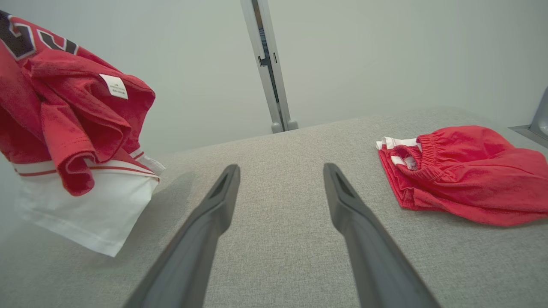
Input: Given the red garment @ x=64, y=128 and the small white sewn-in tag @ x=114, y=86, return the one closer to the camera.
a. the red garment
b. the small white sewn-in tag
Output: a
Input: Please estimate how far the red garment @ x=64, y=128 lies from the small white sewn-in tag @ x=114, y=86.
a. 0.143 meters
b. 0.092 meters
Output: b
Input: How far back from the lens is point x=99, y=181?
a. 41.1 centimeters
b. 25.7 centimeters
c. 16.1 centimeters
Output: b
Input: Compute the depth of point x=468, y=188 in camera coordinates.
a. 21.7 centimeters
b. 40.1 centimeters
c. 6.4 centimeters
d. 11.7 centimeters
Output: a
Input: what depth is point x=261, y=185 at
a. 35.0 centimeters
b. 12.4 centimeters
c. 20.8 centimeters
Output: a
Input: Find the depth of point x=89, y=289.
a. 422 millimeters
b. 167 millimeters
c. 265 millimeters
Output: c
